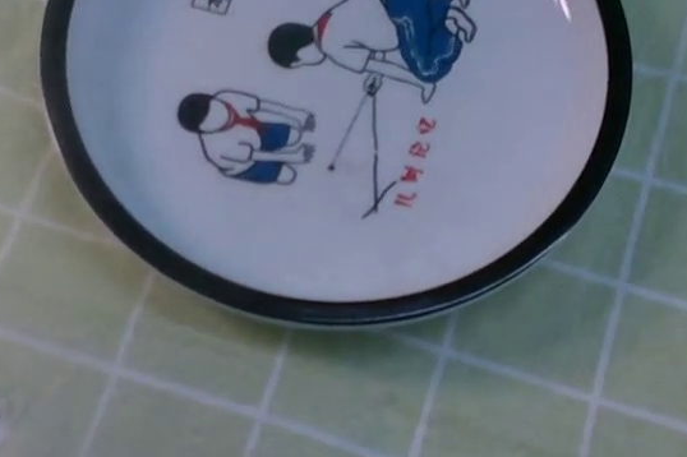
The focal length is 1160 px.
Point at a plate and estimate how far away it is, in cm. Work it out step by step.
Position in the image: (336, 72)
Endpoints: (41, 68), (630, 68)
Span in the image = 630 - 41 = 589 px
Physical span ~ 18.9 cm
Distance from the camera = focal length * physical span / span in the image = 1160 * 18.9 / 589 = 37.2 cm
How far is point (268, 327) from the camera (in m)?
0.361
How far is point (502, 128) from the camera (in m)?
0.380
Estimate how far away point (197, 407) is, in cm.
35.3
